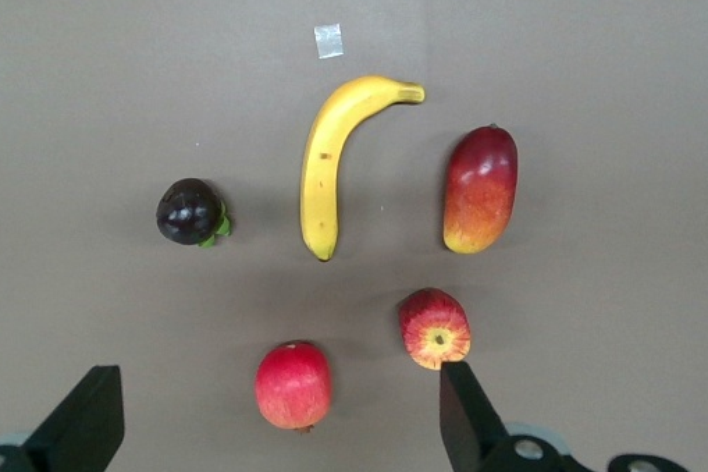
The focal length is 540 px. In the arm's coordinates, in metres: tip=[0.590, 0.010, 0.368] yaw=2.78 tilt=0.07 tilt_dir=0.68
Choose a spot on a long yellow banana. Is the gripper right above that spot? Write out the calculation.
Long yellow banana: at (328, 158)
Where the gripper would land: (321, 184)
Gap right in the image ≈ 0.008 m
Gap up in the image ≈ 0.024 m
Image right, in the arm's axes = (cos(yaw), sin(yaw)) = (cos(2.78), sin(2.78)) = (-0.935, 0.354)
Image up, in the arm's axes = (-sin(yaw), cos(yaw)) = (-0.354, -0.935)
Move = gap right × image right + gap up × image up = 0.008 × (-0.935, 0.354) + 0.024 × (-0.354, -0.935) = (-0.016, -0.020) m
Goal = tip + move = (0.590, 0.010) + (-0.016, -0.020) = (0.574, -0.010) m
Length of the move = √((-0.016)² + (-0.020)²) = 0.026 m
Lined up (within 0.02 m)? 0.026 ≥ 0.02, so no
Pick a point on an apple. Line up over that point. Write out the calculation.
Apple: at (434, 326)
Where the gripper would land: (321, 184)
Gap right in the image ≈ 0.103 m
Gap up in the image ≈ -0.130 m
Image right, in the arm's axes = (cos(yaw), sin(yaw)) = (cos(2.78), sin(2.78)) = (-0.935, 0.354)
Image up, in the arm's axes = (-sin(yaw), cos(yaw)) = (-0.354, -0.935)
Move = gap right × image right + gap up × image up = 0.103 × (-0.935, 0.354) + (-0.130) × (-0.354, -0.935) = (-0.050, 0.158) m
Goal = tip + move = (0.590, 0.010) + (-0.050, 0.158) = (0.540, 0.168) m
Length of the move = √((-0.050)² + 0.158²) = 0.166 m
Lined up before the move (within 0.02 m)? 0.166 ≥ 0.02, so no
